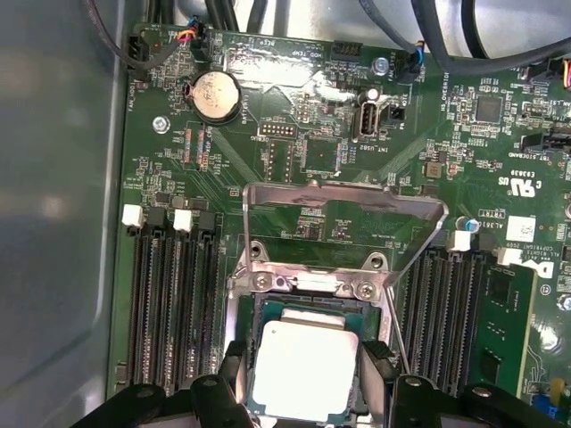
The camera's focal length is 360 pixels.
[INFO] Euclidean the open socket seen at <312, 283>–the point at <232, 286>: 3.7 centimetres
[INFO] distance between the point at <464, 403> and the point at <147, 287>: 13.1 centimetres
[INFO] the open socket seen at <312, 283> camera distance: 15.8 centimetres
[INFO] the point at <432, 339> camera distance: 16.5 centimetres
